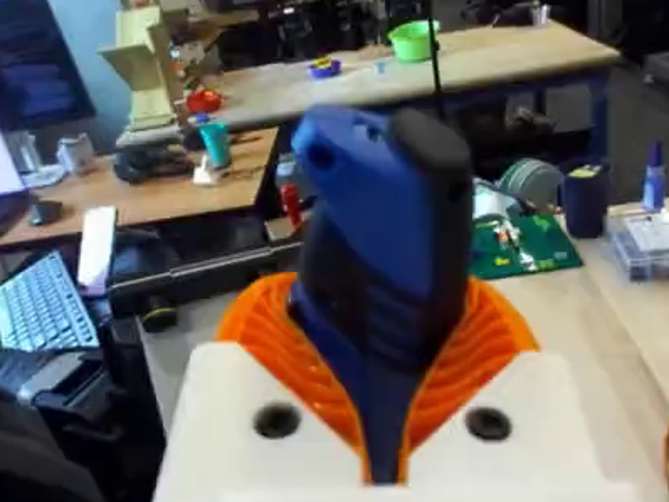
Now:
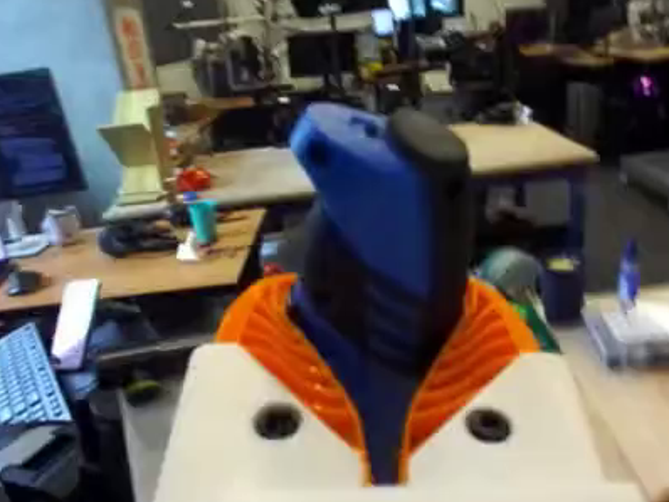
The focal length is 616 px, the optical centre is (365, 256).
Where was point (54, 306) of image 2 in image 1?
[76, 235]
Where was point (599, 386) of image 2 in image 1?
[623, 300]
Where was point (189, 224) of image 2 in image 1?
[202, 147]
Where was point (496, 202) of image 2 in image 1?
[515, 110]
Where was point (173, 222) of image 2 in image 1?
[187, 146]
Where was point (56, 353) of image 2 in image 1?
[82, 280]
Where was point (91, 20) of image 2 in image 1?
out of view
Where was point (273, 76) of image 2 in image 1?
out of view
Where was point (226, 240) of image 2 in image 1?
[240, 162]
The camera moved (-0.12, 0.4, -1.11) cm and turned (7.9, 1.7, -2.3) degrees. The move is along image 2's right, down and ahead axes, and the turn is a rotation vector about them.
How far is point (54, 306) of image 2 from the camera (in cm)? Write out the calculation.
Match in image 1: (76, 235)
Lens distortion: small
Corrected for the turn = (76, 235) rotated by (-7.9, -1.7, 2.3) degrees = (52, 308)
Parallax in x = 52 - 54 = -2 px, too small to triangulate
Depth ≈ 150.0 cm
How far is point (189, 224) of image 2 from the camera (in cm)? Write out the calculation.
Match in image 1: (202, 147)
Lens distortion: small
Corrected for the turn = (202, 147) rotated by (-7.9, -1.7, 2.3) degrees = (188, 226)
Parallax in y = 226 - 224 = 2 px, too small to triangulate
Depth ≈ 196.3 cm
